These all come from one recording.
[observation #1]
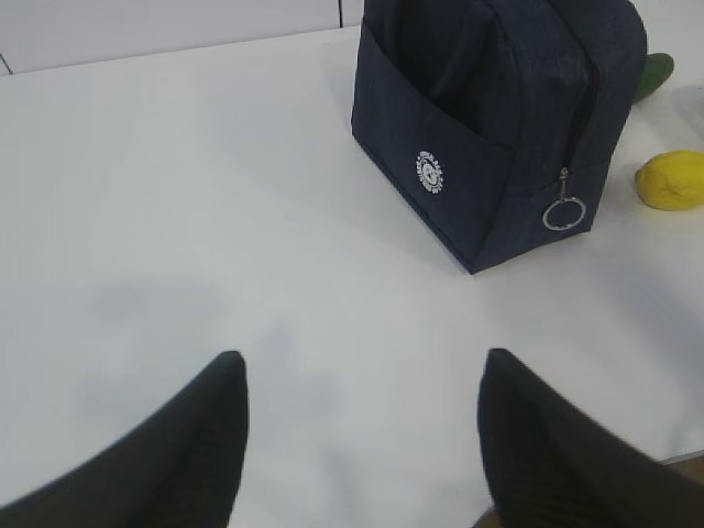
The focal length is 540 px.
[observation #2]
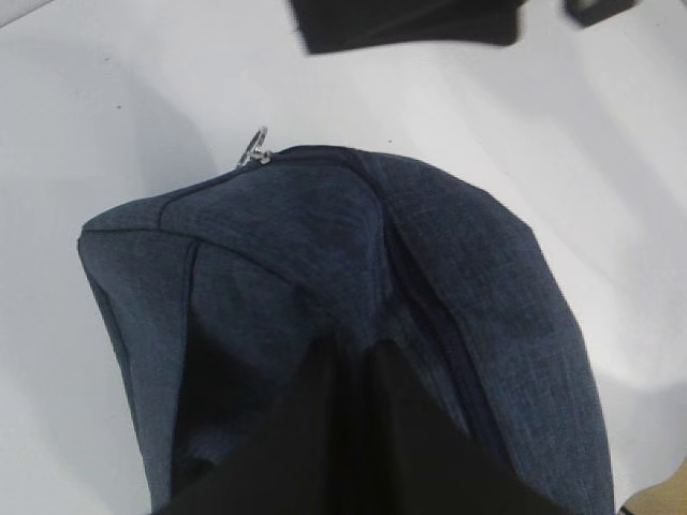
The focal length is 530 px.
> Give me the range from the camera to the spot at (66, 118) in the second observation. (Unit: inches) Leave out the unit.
14.8
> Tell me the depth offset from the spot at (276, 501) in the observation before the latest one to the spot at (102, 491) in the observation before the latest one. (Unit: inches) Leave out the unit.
-10.8
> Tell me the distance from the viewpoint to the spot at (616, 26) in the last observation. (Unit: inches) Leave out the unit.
21.3
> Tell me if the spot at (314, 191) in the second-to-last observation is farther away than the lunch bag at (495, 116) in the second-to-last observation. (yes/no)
yes
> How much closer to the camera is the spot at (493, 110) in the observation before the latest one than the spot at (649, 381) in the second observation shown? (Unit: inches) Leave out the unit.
3.9
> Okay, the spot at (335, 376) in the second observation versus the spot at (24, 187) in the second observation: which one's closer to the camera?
spot at (335, 376) in the second observation
